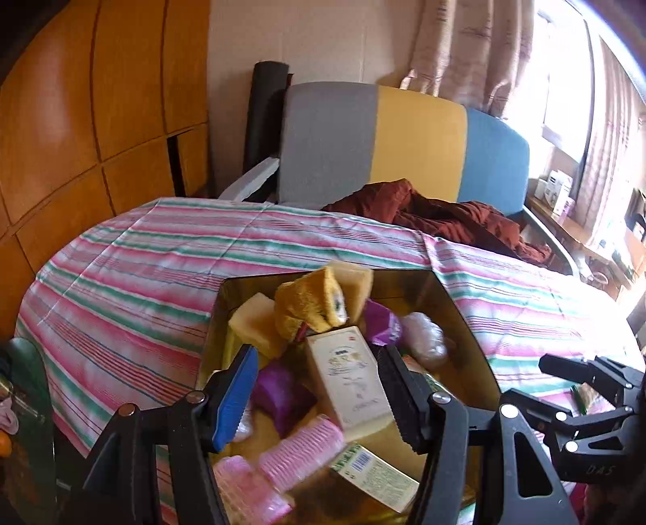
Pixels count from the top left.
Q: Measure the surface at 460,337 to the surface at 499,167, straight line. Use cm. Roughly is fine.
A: Best guess: 97 cm.
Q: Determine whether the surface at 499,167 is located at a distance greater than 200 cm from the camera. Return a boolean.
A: false
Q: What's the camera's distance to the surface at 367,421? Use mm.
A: Estimated at 164 mm.
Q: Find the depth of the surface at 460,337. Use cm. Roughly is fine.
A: The camera is 25 cm from the surface at 460,337.
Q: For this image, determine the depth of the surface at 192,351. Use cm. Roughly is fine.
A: It's about 26 cm away.
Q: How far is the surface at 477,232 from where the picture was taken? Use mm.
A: 539 mm or so.
